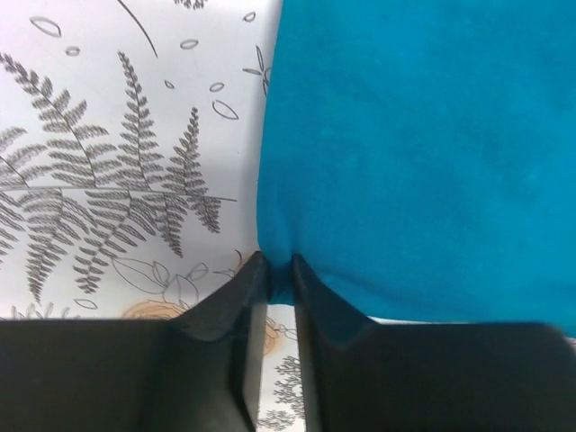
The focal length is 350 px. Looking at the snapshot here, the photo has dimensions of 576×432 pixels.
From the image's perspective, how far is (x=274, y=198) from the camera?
13.8 centimetres

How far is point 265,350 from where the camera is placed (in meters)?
0.175

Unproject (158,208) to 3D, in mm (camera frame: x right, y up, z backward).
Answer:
(-48, 4, -138)

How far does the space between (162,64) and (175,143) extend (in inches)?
1.04

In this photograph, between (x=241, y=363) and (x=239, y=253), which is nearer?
(x=241, y=363)

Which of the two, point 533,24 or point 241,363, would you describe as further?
point 533,24

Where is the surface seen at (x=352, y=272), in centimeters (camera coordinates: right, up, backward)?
(3.1, -2.3, -15.2)

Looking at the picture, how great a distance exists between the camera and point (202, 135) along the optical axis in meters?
0.127

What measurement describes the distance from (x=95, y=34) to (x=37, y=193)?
0.063 m

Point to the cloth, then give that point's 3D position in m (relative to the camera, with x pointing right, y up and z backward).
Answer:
[423,153], at (0.054, 0.025, -0.133)

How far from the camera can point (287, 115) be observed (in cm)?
12.5

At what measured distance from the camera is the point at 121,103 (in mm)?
120

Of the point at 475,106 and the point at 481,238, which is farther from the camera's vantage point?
the point at 481,238

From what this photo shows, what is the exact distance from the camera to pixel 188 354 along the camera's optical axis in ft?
0.138

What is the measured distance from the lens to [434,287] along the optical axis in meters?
0.159

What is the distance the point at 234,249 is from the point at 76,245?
6.4 cm

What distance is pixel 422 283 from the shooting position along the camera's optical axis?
157 millimetres

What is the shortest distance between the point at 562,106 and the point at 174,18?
0.462ft
